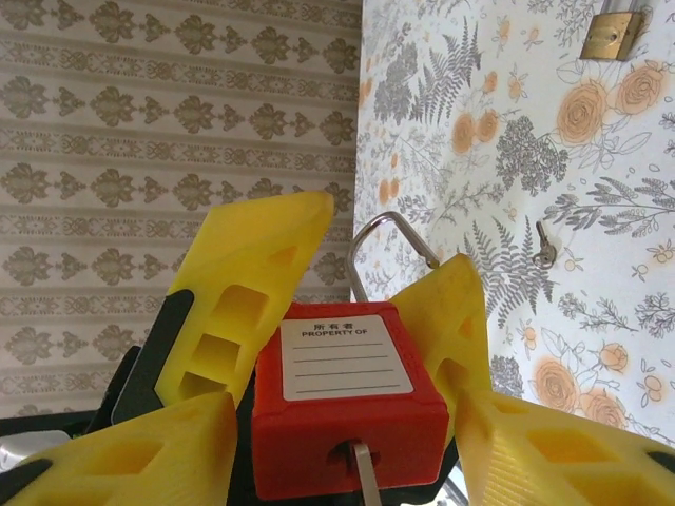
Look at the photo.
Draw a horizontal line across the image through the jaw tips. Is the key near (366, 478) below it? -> Yes.
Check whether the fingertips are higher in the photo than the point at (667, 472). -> Yes.
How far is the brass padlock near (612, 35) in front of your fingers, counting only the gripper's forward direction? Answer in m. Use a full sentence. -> Along the tool axis, the brass padlock near (612, 35) sits beyond the tool tip by 0.206 m.
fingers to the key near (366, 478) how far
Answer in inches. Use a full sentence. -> The straight-line distance between the gripper tips and the key near (366, 478) is 0.7 in.
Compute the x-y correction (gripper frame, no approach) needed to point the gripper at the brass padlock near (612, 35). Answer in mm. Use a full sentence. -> In the tool frame, pointing the fingers straight at the brass padlock near (612, 35) calls for a shift of 163 mm to the right and 87 mm up.
